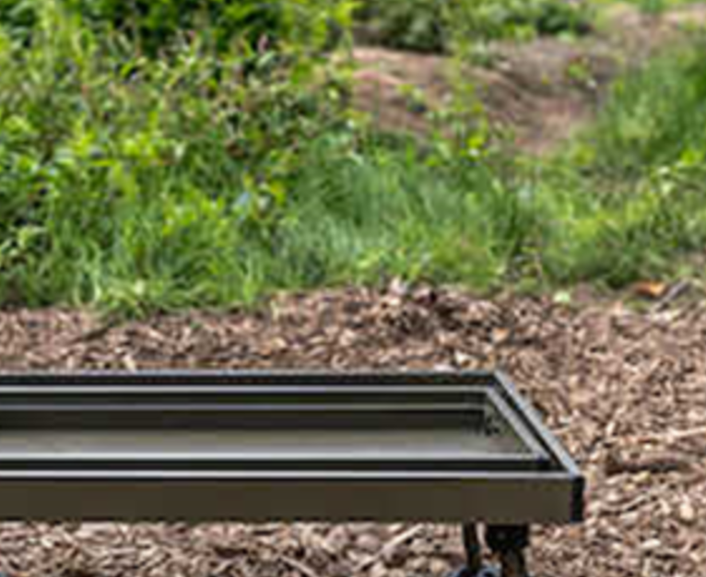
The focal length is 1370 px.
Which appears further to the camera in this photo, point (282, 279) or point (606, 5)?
point (606, 5)

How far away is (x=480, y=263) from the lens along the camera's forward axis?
15.8 feet

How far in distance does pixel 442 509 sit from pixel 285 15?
3805 millimetres

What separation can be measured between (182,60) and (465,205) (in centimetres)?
118

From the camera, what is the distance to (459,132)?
564 cm

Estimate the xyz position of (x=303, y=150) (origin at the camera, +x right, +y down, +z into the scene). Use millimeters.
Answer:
(-192, -534, 5315)

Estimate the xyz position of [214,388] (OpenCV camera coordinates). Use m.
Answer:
(-0.29, 0.21, 2.82)

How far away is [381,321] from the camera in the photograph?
4.36 metres

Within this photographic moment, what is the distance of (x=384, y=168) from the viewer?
17.9ft

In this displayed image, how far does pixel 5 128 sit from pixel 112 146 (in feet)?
1.25

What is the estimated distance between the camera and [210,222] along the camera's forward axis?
4628mm

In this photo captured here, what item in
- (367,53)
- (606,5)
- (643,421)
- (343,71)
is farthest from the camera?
(606,5)

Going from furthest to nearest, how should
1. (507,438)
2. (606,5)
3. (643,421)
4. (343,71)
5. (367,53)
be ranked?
1. (606,5)
2. (367,53)
3. (343,71)
4. (643,421)
5. (507,438)

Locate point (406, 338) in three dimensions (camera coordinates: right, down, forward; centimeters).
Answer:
(17, 16, 432)

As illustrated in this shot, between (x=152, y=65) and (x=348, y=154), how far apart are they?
831 millimetres

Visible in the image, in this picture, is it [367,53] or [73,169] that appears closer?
[73,169]

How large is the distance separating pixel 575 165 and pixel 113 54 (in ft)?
6.96

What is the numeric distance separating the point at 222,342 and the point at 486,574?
149 centimetres

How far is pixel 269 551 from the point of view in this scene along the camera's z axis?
10.5ft

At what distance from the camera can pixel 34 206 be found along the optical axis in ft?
15.8

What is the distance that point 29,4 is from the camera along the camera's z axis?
5440 millimetres

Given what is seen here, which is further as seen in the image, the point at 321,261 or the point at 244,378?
the point at 321,261

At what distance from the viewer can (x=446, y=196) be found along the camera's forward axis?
521 cm
